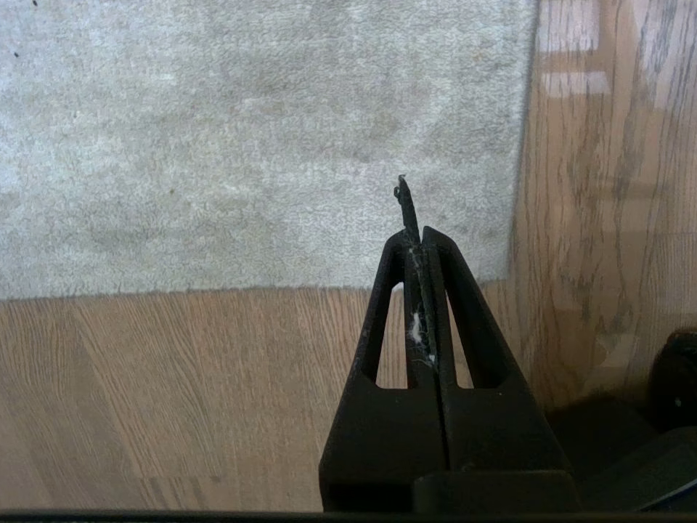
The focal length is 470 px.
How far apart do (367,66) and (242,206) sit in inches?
6.95

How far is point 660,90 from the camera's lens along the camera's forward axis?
40.9 cm

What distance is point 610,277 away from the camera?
0.485 metres

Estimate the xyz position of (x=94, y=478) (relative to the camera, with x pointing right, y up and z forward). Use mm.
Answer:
(-356, -305, 676)

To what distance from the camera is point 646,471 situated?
1.089 ft

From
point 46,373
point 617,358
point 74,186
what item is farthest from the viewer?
point 46,373

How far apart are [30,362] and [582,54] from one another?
0.699m

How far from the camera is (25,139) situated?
467 millimetres

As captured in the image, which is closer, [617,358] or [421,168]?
[421,168]

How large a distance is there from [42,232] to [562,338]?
1.875ft

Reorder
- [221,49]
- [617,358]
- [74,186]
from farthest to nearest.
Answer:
[617,358]
[74,186]
[221,49]

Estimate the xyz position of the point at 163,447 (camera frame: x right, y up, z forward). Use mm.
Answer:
(-242, -244, 630)

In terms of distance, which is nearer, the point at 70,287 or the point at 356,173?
the point at 356,173

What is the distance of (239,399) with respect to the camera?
0.581 meters

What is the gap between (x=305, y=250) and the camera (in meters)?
0.481

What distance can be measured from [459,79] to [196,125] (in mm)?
241

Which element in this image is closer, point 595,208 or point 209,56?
point 209,56

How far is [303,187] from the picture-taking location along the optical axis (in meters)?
0.458

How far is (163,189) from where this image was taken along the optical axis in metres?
0.471

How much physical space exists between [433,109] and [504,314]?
0.774ft

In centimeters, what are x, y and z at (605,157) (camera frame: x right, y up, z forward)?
(24.6, 9.9, 43.6)

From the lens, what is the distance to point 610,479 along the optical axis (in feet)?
1.118

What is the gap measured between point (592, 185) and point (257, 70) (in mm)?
333
